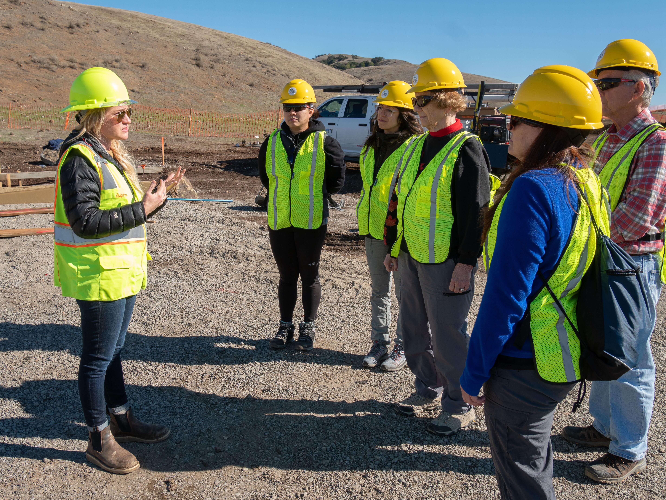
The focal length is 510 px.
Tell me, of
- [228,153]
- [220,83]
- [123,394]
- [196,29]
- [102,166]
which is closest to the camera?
[102,166]

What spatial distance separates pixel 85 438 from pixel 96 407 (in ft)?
1.89

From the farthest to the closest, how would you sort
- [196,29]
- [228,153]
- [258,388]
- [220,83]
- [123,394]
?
[196,29]
[220,83]
[228,153]
[258,388]
[123,394]

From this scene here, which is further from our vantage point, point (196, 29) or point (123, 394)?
point (196, 29)

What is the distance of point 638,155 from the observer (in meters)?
2.61

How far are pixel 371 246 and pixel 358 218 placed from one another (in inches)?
9.8

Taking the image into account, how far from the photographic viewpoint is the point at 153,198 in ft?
8.52

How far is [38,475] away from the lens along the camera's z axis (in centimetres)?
278

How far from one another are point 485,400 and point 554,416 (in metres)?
1.85

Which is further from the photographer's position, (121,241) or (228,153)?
(228,153)

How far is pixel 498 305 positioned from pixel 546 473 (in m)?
0.69

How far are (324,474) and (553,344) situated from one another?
1674 millimetres

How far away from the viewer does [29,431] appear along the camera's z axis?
3160 mm

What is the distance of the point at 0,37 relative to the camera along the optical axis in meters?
41.1

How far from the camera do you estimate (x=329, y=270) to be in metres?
6.56

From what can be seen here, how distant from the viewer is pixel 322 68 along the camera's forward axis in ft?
241

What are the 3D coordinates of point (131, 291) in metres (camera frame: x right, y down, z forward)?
(-1.06, 0.22, 2.68)

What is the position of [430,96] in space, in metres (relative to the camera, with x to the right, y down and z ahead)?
(0.56, -0.89, 2.93)

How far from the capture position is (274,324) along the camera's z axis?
16.0 feet

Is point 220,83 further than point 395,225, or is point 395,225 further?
point 220,83

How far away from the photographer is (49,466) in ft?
9.35

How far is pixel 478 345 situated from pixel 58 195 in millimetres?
2121

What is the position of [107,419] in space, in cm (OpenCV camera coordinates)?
(-126, 95, 285)
